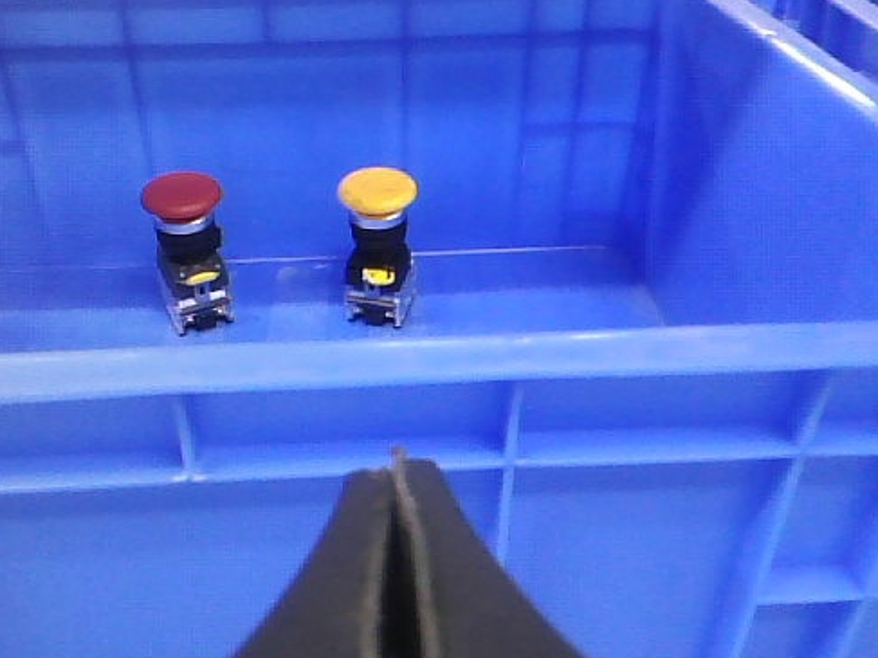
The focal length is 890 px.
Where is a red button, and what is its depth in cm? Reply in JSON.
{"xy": [179, 197], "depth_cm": 42.5}
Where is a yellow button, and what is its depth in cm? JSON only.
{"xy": [379, 191], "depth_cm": 42.7}
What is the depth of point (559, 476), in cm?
19.7
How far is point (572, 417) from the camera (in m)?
0.187
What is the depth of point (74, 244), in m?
0.503
